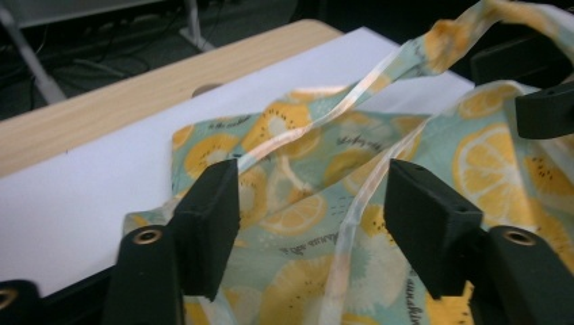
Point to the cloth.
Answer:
(488, 156)

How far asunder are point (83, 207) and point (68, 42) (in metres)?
1.891

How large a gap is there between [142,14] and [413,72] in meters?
2.048

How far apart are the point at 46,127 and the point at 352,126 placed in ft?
0.953

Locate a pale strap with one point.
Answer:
(351, 107)

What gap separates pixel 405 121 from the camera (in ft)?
0.775

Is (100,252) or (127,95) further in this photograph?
(127,95)

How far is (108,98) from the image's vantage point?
321mm

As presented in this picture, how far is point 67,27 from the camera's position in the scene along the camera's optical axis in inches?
62.51

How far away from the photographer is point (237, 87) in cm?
31.6

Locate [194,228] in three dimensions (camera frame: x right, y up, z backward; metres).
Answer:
(-0.021, -0.015, -0.068)

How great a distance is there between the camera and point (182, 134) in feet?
0.785

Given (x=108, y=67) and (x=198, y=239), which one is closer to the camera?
(x=198, y=239)

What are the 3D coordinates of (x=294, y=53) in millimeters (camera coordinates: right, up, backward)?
(12, 153, -413)

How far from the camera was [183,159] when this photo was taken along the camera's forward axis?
220 millimetres

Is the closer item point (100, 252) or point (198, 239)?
point (198, 239)

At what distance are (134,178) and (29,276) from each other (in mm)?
85

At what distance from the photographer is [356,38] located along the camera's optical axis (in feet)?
1.345

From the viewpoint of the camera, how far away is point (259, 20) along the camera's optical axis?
6.447 feet
